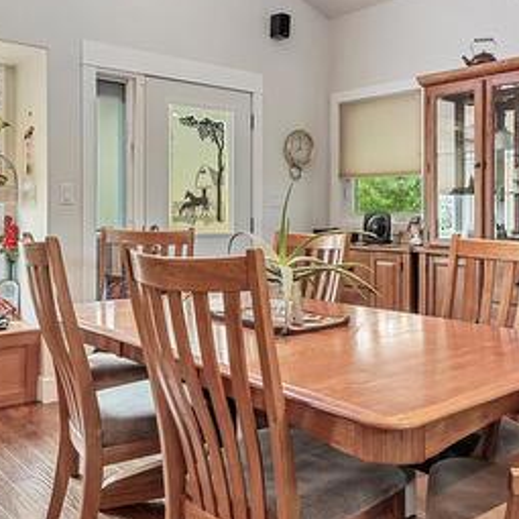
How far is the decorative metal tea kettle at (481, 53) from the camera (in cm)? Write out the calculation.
Endpoints: (460, 56), (496, 56)
Actual size ≈ 22.1 cm
Size in pixels = 496 − 460 = 36 px
Focal length ≈ 660 px
Distance from the camera = focal length × actual size ÷ size in pixels = 660 × 22.1 ÷ 36 = 405.2 cm
